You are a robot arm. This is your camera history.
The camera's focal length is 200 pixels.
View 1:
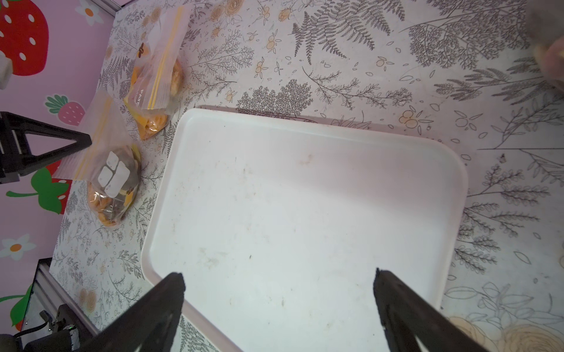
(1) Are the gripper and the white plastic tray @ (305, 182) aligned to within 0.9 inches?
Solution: no
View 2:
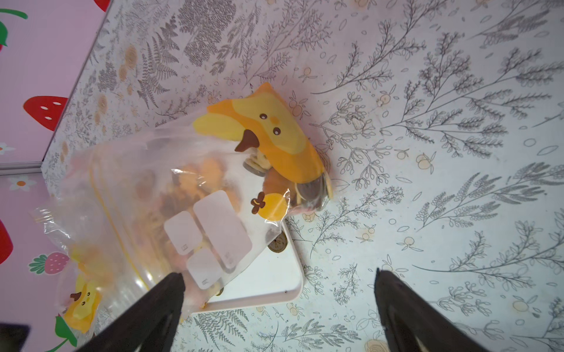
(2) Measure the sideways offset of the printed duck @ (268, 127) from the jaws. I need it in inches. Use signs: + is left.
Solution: 0.4
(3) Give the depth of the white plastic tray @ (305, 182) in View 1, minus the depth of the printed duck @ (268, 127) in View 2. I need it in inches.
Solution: 1.5
